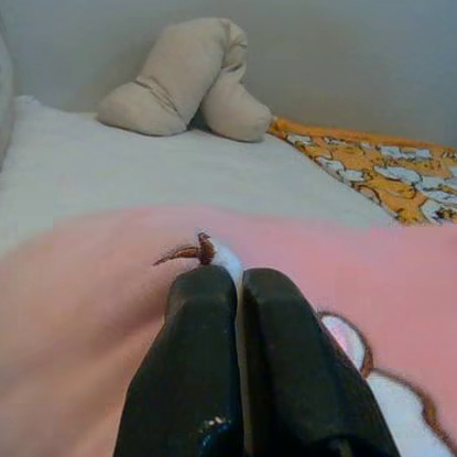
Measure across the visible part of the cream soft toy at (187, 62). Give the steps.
Real span ≈ 27.8 cm
Opposite edges: (183, 131), (191, 21)
Apparent span = √((191 - 183)² + (131 - 21)²) = 110 px
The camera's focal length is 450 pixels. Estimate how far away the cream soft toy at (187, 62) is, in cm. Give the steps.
Distance = focal length · real span / apparent span = 450 · 27.8 / 110 = 113.7 cm
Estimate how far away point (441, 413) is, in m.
0.103
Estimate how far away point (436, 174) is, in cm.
128.3
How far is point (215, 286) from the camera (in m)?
0.086
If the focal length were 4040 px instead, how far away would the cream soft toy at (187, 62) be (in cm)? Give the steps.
Distance = focal length · real span / apparent span = 4040 · 27.8 / 110 = 1021.0 cm
